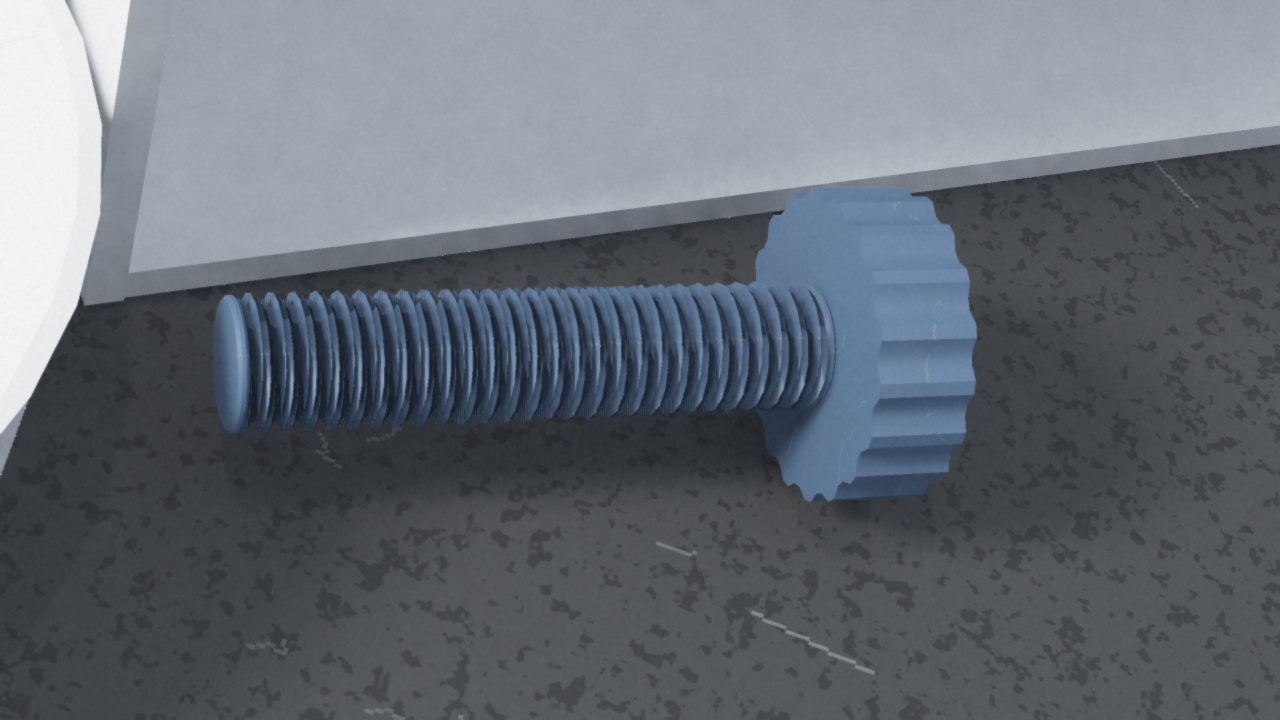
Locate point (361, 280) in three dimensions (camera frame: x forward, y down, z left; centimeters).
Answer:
(37.1, -1.3, 4.4)

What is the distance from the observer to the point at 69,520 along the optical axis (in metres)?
0.33

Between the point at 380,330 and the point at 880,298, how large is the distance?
0.07m

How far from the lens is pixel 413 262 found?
1.235 ft

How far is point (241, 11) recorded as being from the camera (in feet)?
1.28

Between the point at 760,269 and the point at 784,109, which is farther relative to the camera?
the point at 784,109

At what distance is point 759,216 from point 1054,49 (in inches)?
3.03

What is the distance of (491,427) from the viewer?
1.184 feet

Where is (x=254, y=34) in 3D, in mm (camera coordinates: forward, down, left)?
(388, -54, 64)

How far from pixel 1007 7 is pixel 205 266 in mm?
171

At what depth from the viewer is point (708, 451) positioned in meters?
0.37

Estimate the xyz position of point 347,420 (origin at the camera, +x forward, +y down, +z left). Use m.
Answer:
(0.330, 0.009, 0.041)

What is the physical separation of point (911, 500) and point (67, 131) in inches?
5.68

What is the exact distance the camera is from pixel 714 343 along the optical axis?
1.122 ft

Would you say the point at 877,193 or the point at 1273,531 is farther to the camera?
the point at 1273,531

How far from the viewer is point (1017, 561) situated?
374 mm

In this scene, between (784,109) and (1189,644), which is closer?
(1189,644)

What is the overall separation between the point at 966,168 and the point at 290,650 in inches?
6.21

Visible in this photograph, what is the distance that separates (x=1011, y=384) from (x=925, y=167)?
0.04m

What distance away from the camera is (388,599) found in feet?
1.11

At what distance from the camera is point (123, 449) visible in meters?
0.34
